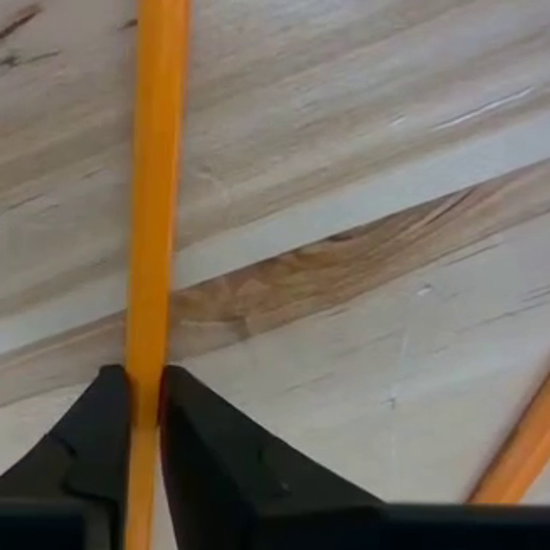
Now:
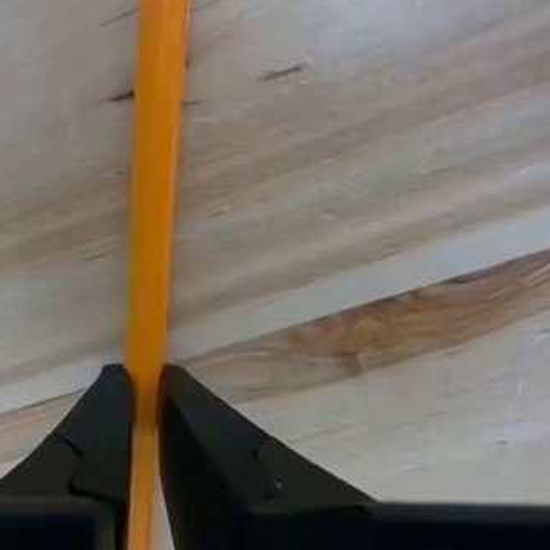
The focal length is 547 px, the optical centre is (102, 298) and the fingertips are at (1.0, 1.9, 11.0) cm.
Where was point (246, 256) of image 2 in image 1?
[122, 219]
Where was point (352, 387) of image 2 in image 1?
[242, 351]
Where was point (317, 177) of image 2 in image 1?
[186, 133]
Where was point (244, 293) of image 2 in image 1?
[124, 258]
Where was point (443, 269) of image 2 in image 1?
[323, 227]
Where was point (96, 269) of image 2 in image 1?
out of view
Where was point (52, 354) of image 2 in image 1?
out of view
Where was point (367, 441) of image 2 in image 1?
[261, 405]
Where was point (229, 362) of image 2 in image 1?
[118, 330]
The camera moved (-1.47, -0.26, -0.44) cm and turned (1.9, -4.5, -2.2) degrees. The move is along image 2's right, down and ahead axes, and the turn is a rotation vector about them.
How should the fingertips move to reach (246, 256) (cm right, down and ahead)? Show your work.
In image 1: (122, 219)
Lens distortion: small
Without the rotation = (122, 219) rotated by (-1.9, 4.5, 2.2) degrees = (168, 239)
Parallax in x = 168 − 246 = -78 px
Pixels from centre = 168 − 102 = 66 px
Depth = (focal length × move right − pixels from centre × move ahead) / parallax = (547 × (-1.47) − 66 × (-0.44)) / (-78) = (-804.09 − (-29.04)) / (-78) = -775.05 / (-78) = 9.9 cm
Right of the camera = (x − centre x) × depth / focal length = (246 − 102) × 9.9 / 547 = 2.6 cm
Down from the camera = (y − centre y) × depth / focal length = (256 − 298) × 9.9 / 547 = -0.8 cm
Offset = (right, down, depth) − fingertips = (2.6, -0.8, 9.9) − (1.0, 1.9, 11.0) = (1.6, -2.7, -1.1) cm
Between the fingers? no
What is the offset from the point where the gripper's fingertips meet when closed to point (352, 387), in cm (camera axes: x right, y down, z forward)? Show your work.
In image 1: (242, 351)
Lens distortion: small
Without the rotation = (242, 351) rotated by (-1.9, 4.5, 2.2) degrees = (287, 377)
Parallax in x = 287 − 352 = -65 px
Pixels from centre = 287 − 102 = 185 px
Depth = (focal length × move right − pixels from centre × move ahead) / parallax = (547 × (-1.47) − 185 × (-0.44)) / (-65) = (-804.09 − (-81.4)) / (-65) = -722.69 / (-65) = 11.1 cm
Right of the camera = (x − centre x) × depth / focal length = (352 − 102) × 11.1 / 547 = 5.1 cm
Down from the camera = (y − centre y) × depth / focal length = (387 − 298) × 11.1 / 547 = 1.8 cm
Offset = (right, down, depth) − fingertips = (5.1, 1.8, 11.1) − (1.0, 1.9, 11.0) = (4.1, -0.1, 0.1) cm
Between the fingers? maybe
